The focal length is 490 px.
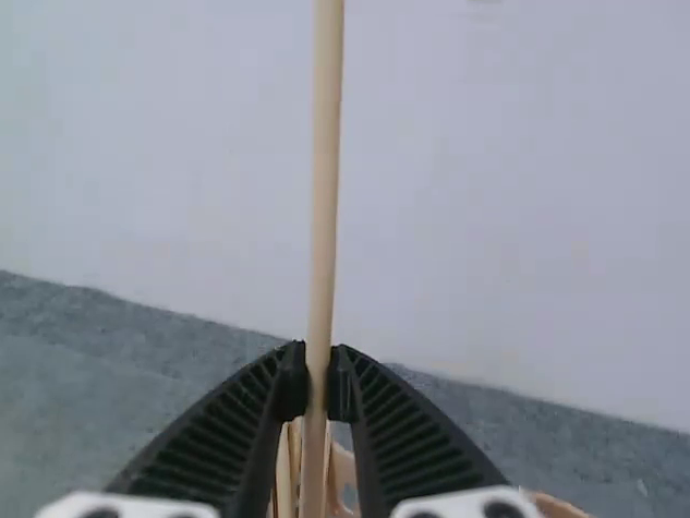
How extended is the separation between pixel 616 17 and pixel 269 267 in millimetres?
346

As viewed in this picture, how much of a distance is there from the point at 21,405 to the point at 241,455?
0.359 meters

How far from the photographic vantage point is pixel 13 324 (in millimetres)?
461

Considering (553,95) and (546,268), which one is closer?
(553,95)

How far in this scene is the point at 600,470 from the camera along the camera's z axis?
0.392 m

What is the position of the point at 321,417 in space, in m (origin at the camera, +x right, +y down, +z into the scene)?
(-0.006, 0.039, 0.121)

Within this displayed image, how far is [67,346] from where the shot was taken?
0.440m

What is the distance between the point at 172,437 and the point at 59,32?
1.468ft

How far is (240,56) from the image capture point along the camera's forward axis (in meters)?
0.395

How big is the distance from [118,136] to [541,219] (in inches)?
14.88

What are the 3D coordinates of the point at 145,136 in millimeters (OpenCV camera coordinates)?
(-178, -109, 444)

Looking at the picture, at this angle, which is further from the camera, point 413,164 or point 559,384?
point 559,384

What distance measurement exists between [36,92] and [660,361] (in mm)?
614

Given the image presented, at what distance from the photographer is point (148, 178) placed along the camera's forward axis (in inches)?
18.21

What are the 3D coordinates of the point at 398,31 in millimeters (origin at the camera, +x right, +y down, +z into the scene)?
(40, -169, 364)

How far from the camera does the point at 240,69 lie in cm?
40.0

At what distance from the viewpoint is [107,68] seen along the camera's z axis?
422 millimetres

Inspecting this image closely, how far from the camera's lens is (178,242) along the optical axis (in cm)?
49.0

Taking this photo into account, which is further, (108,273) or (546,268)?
(108,273)

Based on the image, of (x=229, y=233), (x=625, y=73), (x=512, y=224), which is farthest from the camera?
(x=229, y=233)

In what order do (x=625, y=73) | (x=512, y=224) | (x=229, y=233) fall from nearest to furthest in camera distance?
(x=625, y=73) < (x=512, y=224) < (x=229, y=233)

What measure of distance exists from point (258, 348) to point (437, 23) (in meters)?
0.311

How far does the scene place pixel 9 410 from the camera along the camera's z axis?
0.358 metres
